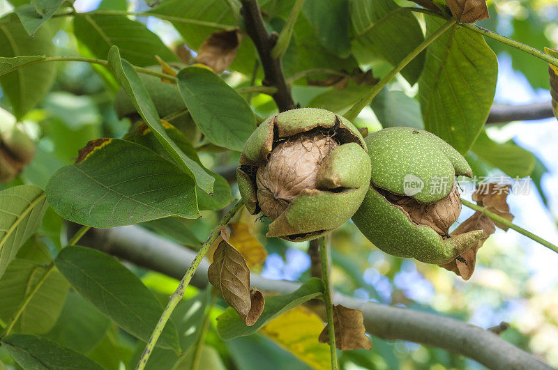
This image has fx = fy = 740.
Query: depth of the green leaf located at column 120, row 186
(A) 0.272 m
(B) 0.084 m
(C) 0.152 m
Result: (A) 0.272 m
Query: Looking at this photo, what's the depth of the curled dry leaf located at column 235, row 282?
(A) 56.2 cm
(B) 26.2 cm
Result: (B) 26.2 cm
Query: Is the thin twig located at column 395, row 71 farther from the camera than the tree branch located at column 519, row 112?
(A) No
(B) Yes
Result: (A) No
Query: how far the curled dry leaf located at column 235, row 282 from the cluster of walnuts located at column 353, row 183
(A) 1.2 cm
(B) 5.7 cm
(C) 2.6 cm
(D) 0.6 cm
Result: (B) 5.7 cm
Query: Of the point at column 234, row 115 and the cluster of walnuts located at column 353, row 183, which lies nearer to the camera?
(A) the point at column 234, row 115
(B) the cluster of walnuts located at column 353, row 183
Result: (B) the cluster of walnuts located at column 353, row 183
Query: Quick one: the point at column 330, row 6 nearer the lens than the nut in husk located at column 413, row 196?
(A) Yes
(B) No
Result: (B) No
